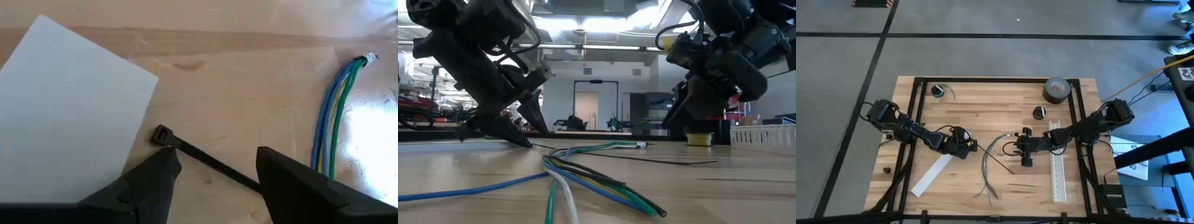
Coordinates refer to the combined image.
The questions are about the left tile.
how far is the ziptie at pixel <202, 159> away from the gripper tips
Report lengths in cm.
0.4
